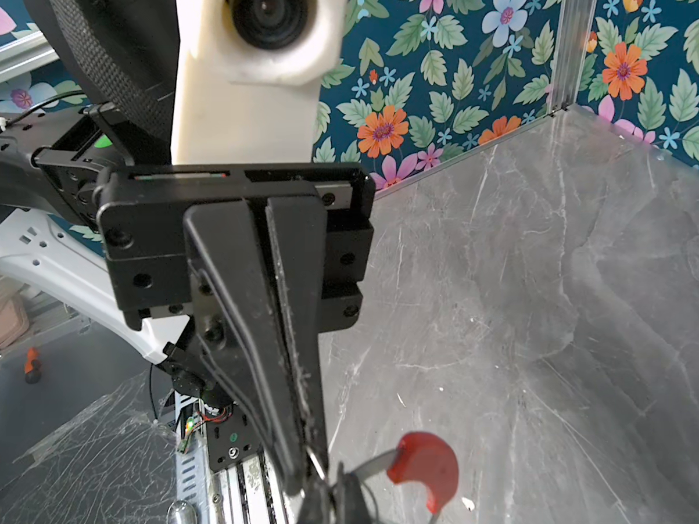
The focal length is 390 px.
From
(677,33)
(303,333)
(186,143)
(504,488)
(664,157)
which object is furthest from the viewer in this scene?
(664,157)

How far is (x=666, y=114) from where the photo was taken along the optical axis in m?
0.658

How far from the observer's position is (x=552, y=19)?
0.742 meters

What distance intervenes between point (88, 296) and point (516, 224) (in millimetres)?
587

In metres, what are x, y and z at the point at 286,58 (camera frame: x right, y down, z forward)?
(-0.016, -0.049, 0.101)

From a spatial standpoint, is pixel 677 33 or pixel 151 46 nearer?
pixel 151 46

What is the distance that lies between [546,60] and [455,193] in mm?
332

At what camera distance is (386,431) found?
470mm

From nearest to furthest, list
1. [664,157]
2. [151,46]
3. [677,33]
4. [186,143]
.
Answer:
[186,143]
[151,46]
[677,33]
[664,157]

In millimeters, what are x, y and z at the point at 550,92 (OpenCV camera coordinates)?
(413, -328, 840)

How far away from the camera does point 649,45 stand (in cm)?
64.5

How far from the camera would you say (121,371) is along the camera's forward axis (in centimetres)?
60.8

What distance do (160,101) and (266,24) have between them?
103 mm

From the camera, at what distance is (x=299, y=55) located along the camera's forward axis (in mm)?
101

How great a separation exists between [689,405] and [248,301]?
20.06 inches

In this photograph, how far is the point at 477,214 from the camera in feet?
2.179

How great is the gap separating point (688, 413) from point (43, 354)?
926mm

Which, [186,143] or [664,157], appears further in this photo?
[664,157]

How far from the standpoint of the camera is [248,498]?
1.479 ft

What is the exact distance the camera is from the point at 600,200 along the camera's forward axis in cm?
62.6

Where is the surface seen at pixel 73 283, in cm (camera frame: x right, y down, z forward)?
(-27.6, 2.1, 37.7)

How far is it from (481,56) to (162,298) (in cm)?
76.3
